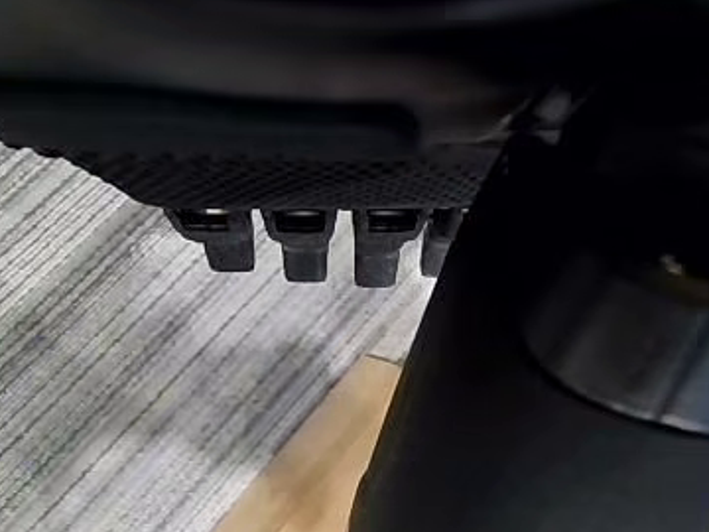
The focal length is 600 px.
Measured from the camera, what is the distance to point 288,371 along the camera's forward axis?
582 millimetres

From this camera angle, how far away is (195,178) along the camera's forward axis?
9.0 cm

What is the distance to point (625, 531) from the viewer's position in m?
0.059

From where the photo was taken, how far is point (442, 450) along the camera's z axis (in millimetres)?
63

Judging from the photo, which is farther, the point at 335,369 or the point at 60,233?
the point at 335,369

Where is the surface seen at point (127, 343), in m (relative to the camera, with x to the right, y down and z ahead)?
(-0.193, 0.067, 0.498)

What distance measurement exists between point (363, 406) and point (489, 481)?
53.1 centimetres

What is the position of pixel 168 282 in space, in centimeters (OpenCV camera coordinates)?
(-16.1, 1.5, 51.3)

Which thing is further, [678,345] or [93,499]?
[93,499]

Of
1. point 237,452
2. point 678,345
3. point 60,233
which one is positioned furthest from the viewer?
point 237,452

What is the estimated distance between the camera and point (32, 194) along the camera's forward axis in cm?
46.2

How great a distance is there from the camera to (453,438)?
0.204 feet

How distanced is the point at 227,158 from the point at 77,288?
454 millimetres

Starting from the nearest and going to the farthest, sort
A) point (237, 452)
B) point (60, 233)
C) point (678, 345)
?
1. point (678, 345)
2. point (60, 233)
3. point (237, 452)

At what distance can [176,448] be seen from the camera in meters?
0.522

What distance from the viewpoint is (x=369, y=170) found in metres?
0.084

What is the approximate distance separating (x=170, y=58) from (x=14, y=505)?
0.524 meters

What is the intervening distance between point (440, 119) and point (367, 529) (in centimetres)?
5.0

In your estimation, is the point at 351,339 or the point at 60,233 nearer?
the point at 60,233

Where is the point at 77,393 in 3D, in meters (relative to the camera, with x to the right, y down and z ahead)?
(-0.229, 0.106, 0.481)

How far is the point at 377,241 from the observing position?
0.527ft

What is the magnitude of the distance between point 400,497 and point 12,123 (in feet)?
0.198

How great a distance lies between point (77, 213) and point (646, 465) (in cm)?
49.3
